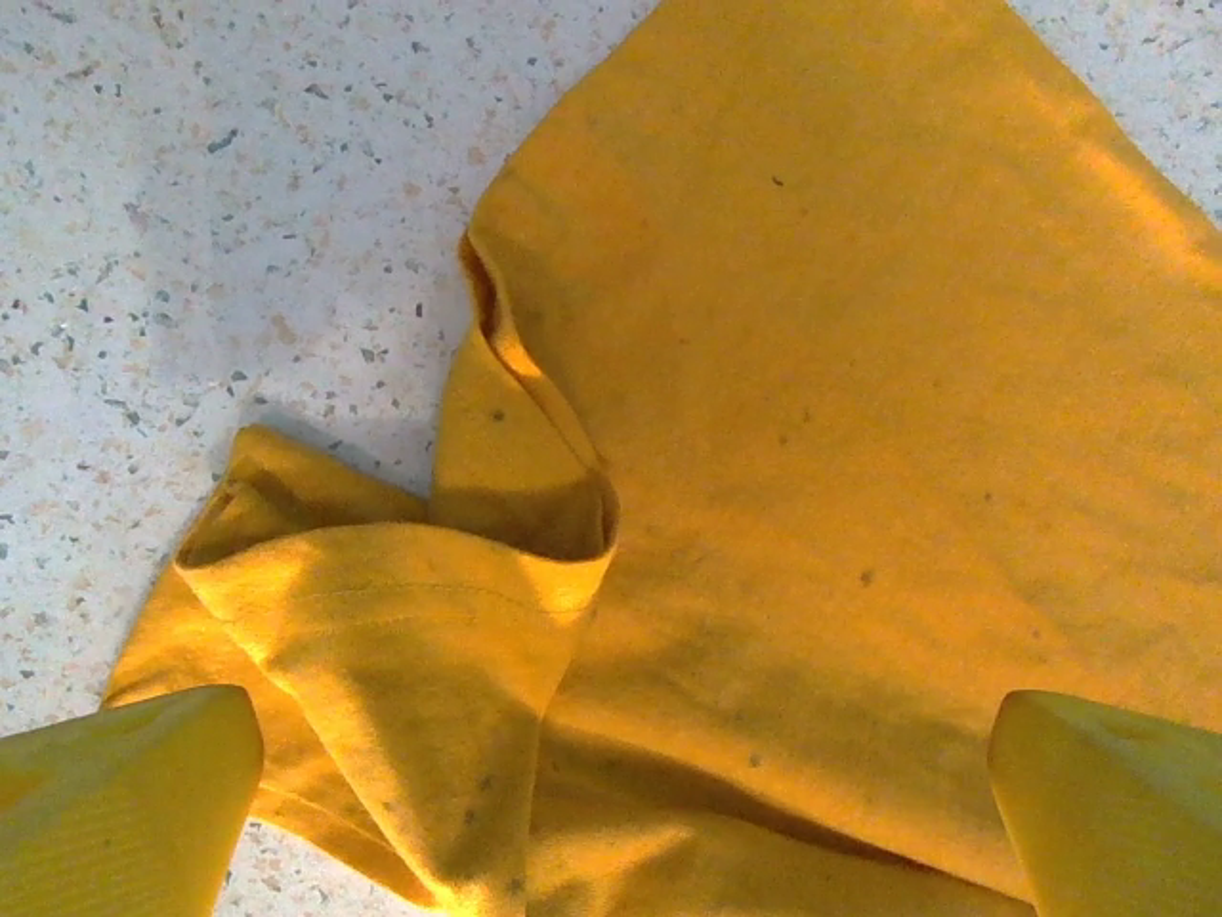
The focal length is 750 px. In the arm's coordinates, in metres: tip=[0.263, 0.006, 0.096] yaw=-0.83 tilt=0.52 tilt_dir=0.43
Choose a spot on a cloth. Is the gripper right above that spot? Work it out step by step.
Cloth: at (842, 344)
Spot straight below the gripper: (566, 621)
Offset right in the image: about 0.069 m
Offset up in the image: about 0.065 m
Image right, in the arm's axes = (cos(yaw), sin(yaw)) = (cos(-0.83), sin(-0.83)) = (0.675, -0.738)
Image up, in the arm's axes = (-sin(yaw), cos(yaw)) = (0.738, 0.675)
Move = offset right * image right + offset up * image up = 0.069 * (0.675, -0.738) + 0.065 * (0.738, 0.675) = (0.095, -0.007) m
Target = tip + move = (0.263, 0.006) + (0.095, -0.007) = (0.358, -0.001) m
Length of the move = sqrt(0.095^2 + (-0.007)^2) = 0.095 m
Lined up (within 0.02 m)? 0.095 >= 0.02, so no
